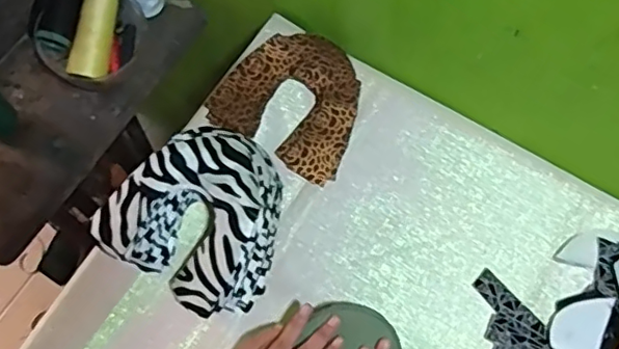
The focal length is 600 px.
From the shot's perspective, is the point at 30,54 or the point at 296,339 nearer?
the point at 296,339

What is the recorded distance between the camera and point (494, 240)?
0.66 meters

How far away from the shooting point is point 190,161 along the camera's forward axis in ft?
2.00

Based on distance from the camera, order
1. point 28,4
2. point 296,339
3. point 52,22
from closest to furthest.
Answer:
point 296,339
point 52,22
point 28,4

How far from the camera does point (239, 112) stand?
684mm

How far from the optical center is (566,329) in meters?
0.62

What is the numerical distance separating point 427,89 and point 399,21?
4.17 inches

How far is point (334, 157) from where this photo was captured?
689 millimetres

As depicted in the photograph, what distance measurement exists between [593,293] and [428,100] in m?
0.28

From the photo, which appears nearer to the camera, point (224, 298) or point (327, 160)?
point (224, 298)

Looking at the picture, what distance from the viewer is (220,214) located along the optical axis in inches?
23.79

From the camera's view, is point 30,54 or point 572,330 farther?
point 30,54

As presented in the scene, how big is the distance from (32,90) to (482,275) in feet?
1.85

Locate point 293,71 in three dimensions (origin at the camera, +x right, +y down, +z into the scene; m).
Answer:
(-0.019, -0.122, 0.706)

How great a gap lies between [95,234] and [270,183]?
7.28 inches

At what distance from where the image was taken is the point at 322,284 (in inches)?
25.34

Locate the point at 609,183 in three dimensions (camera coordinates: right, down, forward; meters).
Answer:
(0.333, 0.010, 0.668)

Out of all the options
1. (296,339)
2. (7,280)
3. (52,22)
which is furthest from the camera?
(7,280)

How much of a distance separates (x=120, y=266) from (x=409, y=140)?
1.155 ft

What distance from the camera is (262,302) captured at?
636mm

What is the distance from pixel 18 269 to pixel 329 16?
39.87 inches

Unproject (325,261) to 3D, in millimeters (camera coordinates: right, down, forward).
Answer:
(17, 94, 653)

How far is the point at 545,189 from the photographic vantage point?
0.68 m
